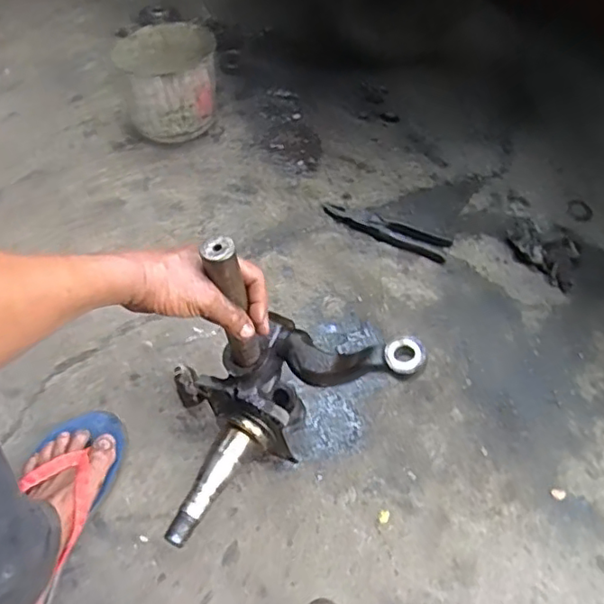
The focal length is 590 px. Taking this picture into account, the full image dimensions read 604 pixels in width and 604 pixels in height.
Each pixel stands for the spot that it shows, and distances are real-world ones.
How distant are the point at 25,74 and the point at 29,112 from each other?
0.106 metres

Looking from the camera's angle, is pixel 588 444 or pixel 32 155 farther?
pixel 32 155

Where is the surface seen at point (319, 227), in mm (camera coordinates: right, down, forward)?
(29, -123, 970)

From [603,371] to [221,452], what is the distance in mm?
578

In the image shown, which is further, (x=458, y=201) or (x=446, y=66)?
(x=446, y=66)

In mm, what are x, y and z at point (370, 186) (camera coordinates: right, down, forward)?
(120, -204, 1031)

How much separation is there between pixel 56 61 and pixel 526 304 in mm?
980

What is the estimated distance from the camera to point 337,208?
3.277ft

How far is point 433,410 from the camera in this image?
2.647ft

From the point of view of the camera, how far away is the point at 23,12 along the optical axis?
118.2cm

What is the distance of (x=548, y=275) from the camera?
94.9cm

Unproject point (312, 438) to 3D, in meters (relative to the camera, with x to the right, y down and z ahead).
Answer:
(0.014, 0.181, 0.775)

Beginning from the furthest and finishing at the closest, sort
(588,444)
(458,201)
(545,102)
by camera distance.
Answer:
(545,102) → (458,201) → (588,444)

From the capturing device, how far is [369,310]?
35.15 inches

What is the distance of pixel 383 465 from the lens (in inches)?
30.05

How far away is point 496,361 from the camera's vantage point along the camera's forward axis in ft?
2.829

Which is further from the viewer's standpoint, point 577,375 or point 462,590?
point 577,375

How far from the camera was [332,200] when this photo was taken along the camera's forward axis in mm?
1008

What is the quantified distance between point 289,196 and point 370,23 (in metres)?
0.376

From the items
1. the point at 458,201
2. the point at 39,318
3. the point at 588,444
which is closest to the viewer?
the point at 39,318

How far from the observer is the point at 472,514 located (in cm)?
73.6

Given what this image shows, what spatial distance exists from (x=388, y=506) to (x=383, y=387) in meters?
0.163

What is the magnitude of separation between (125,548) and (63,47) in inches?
37.77
